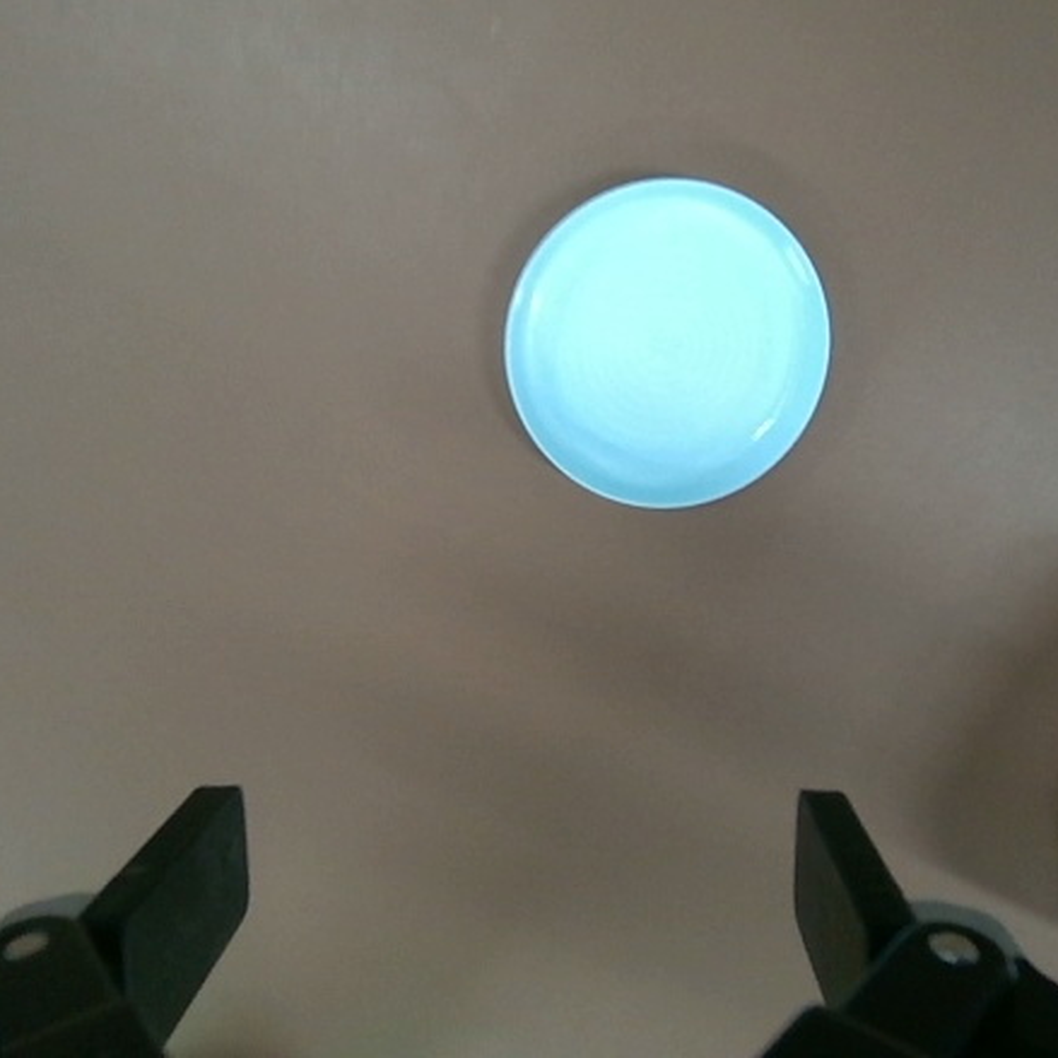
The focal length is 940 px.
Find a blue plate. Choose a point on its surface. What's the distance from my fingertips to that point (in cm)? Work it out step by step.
Where the fingertips would meet: pixel (520, 843), depth ≈ 16.4 cm
Blue plate: pixel (668, 343), depth ≈ 54.2 cm
Ahead = object depth − fingertip depth = 54.2 − 16.4 = 37.8 cm
Right of the fingertips ≈ 6.2 cm
Down from the fingertips ≈ -14.7 cm
Straight-line distance = √(ahead² + right² + down²) = √(37.8² + 6.2² + (-14.7)²) = 41.0 cm
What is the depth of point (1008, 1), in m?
0.515
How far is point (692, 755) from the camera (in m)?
0.615
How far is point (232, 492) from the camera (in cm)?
55.1
